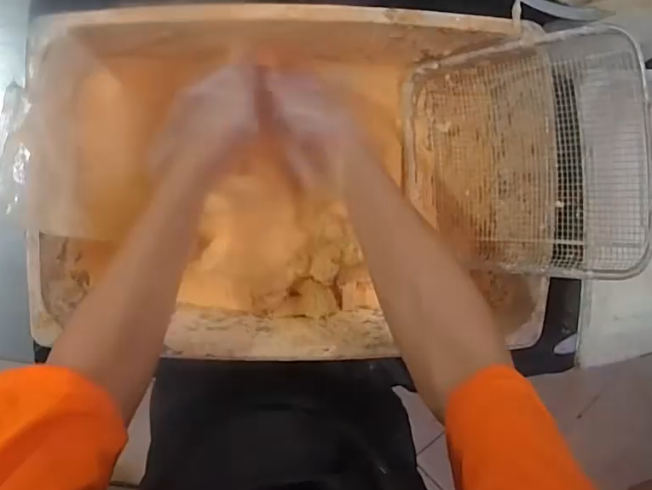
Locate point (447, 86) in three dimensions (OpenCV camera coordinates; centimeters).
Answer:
(15.2, -18.2, 60.0)

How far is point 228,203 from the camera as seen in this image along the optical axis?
1.777 ft

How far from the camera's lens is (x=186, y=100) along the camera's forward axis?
453 mm

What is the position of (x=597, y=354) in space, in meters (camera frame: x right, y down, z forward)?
(0.345, 0.139, 0.579)

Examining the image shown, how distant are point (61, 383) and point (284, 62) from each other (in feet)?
1.275

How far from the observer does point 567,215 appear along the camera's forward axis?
51.3cm

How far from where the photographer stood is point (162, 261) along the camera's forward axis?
398mm

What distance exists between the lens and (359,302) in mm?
599

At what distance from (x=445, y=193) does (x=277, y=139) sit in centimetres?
23.0

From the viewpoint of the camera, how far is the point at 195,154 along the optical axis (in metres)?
0.423

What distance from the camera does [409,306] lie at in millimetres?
424

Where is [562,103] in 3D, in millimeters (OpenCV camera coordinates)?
(257, -135, 500)

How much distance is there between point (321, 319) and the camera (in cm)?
55.6

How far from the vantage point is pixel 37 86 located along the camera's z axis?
1.382ft
